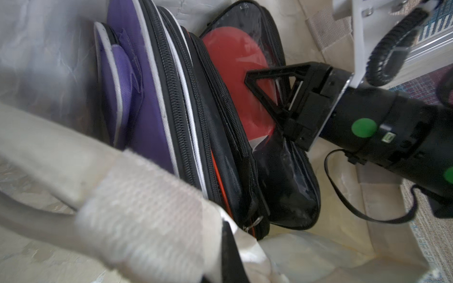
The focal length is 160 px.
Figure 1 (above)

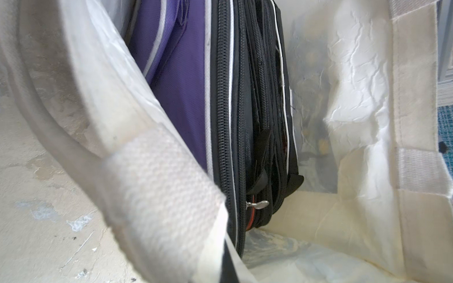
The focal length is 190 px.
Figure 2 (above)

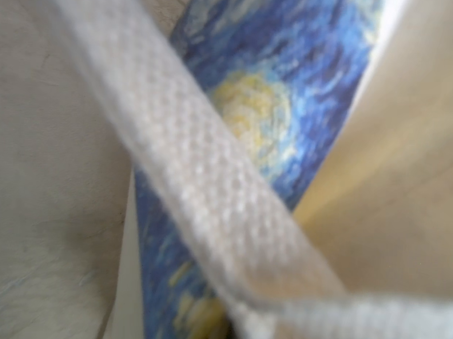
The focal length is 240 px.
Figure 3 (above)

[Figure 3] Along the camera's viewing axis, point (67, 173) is 6.1 in out.
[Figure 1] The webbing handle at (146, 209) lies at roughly 2.1 in from the camera.
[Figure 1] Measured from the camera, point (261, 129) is 7.7 in away.
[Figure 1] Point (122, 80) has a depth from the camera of 4.5 in.
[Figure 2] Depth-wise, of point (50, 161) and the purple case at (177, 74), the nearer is the purple case at (177, 74).
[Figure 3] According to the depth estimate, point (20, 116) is 5.9 in from the camera.
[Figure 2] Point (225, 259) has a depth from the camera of 2.7 in.
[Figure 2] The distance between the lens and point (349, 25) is 8.3 in.
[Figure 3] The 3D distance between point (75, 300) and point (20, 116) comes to 3.9 in.
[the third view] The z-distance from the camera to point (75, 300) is 5.8 in.
